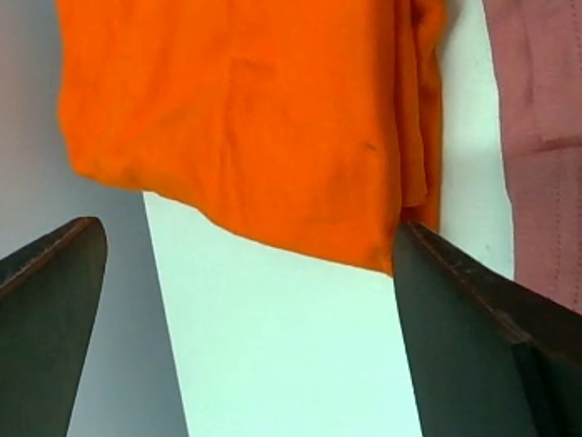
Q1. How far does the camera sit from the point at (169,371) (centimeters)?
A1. The camera is 47.3 cm from the point at (169,371).

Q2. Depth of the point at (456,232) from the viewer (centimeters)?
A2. 23.8 cm.

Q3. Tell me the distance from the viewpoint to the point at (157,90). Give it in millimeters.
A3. Roughly 323 mm.

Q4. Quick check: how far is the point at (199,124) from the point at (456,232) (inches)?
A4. Roughly 4.9 in in a straight line.

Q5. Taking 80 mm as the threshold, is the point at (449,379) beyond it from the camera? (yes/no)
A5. Yes.

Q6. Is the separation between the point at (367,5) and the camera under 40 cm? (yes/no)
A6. Yes.

